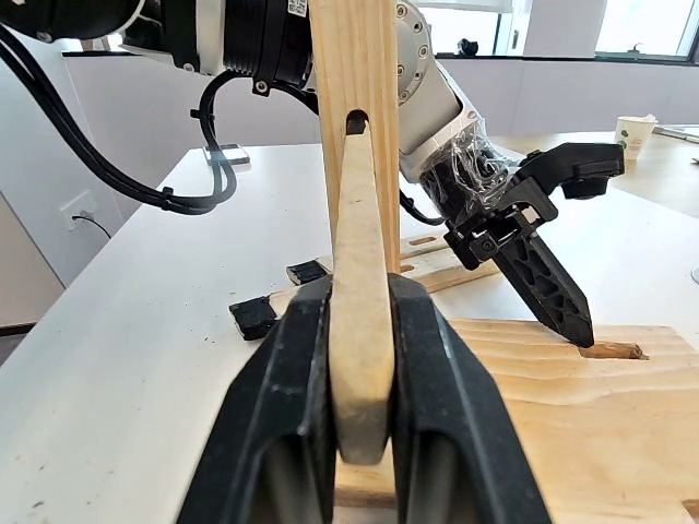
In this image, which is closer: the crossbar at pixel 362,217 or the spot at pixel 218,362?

It's the crossbar at pixel 362,217.

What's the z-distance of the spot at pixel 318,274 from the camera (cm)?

It's roughly 29.5 cm from the lens.

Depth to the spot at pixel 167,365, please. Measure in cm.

22.0 cm.

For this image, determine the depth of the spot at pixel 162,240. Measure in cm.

It's 38.4 cm away.

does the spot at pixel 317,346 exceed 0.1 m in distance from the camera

No

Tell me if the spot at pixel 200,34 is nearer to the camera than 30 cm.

Yes

